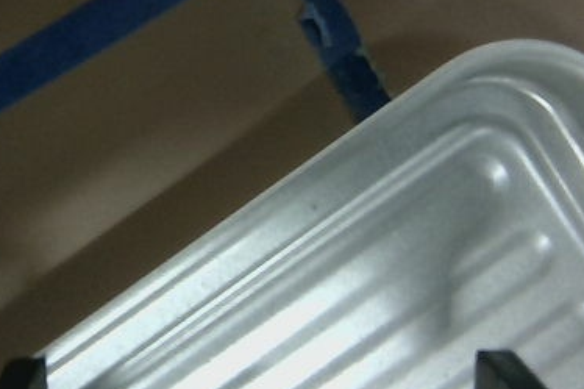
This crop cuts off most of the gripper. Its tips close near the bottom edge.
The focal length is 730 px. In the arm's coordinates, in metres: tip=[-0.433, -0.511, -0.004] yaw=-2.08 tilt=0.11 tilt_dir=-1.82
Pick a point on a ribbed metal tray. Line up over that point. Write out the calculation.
Ribbed metal tray: at (508, 206)
Going straight down, the gripper lands at: (258, 375)
Error right in the image ≈ 0.055 m
Error up in the image ≈ 0.037 m
Image right, in the arm's axes = (cos(yaw), sin(yaw)) = (cos(-2.08), sin(-2.08)) = (-0.487, -0.873)
Image up, in the arm's axes = (-sin(yaw), cos(yaw)) = (0.873, -0.487)
Move = error right × image right + error up × image up = 0.055 × (-0.487, -0.873) + 0.037 × (0.873, -0.487) = (0.006, -0.066) m
Target = tip + move = (-0.433, -0.511) + (0.006, -0.066) = (-0.427, -0.577) m
Distance to move = √(0.006² + (-0.066)²) = 0.066 m
Lined up before the move (within 0.02 m)? 0.066 ≥ 0.02, so no
